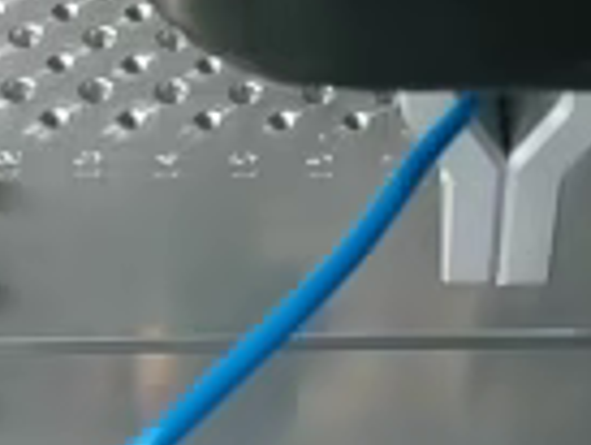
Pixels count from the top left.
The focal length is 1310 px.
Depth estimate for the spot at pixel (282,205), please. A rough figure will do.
34 centimetres

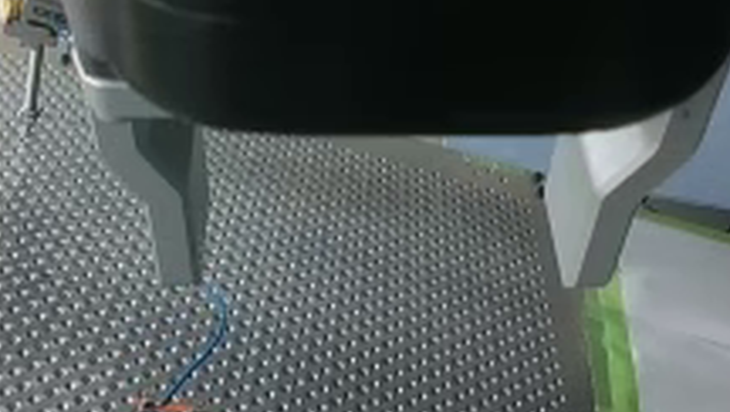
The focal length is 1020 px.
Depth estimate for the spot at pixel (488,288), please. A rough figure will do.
95 centimetres

